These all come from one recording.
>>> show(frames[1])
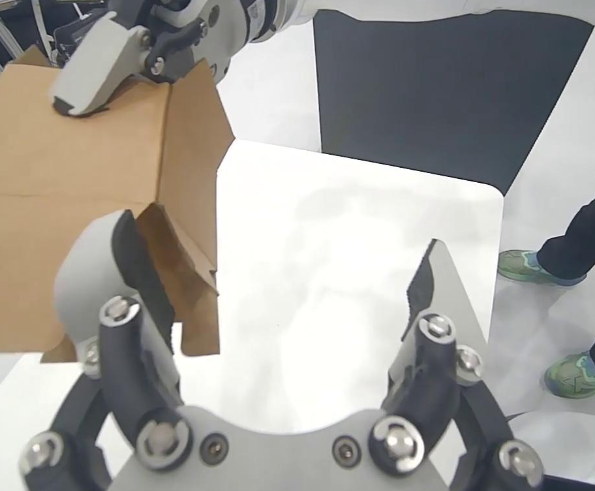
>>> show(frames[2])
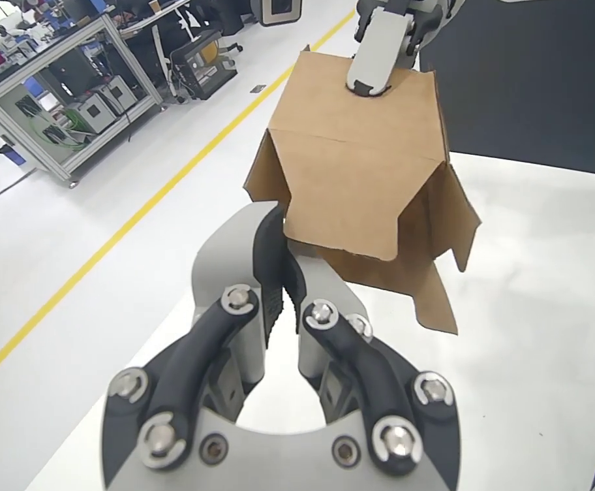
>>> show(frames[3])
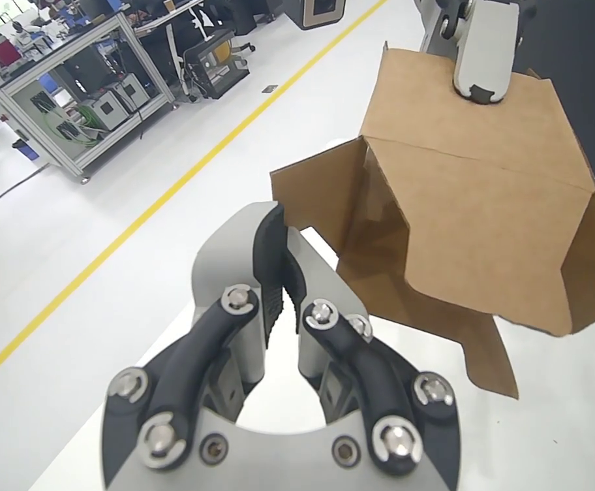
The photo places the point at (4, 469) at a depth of 125.8 cm.
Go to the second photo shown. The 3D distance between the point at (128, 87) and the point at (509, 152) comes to 308.5 cm.
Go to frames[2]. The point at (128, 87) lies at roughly 274.9 cm from the camera.
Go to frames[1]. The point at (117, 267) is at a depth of 8.5 cm.
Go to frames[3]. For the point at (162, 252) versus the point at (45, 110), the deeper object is the point at (45, 110).
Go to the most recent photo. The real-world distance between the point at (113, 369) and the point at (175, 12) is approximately 275.8 cm.
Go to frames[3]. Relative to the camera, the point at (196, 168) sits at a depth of 221.7 cm.
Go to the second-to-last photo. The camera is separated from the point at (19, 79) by 211.8 cm.
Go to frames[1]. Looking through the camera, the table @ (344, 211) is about 53.1 cm away.
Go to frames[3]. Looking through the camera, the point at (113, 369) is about 140.6 cm away.
